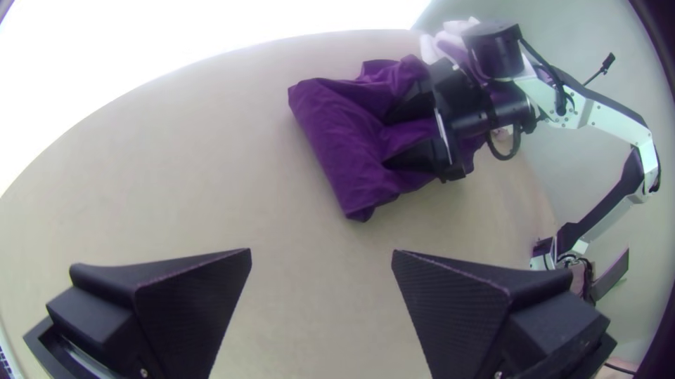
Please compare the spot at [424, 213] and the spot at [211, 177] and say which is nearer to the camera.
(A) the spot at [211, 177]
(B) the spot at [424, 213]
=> A
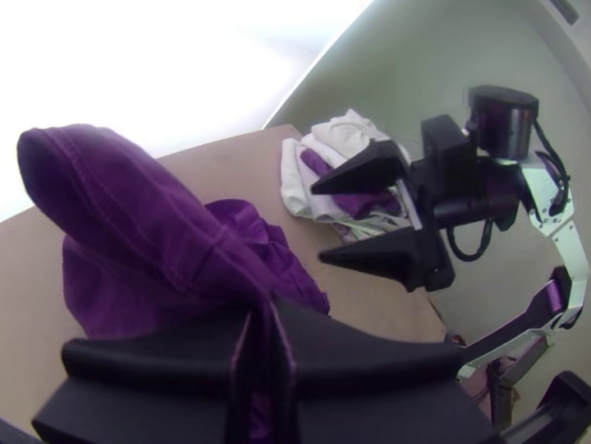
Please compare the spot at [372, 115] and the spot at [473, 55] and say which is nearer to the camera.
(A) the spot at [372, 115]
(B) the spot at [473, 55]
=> B
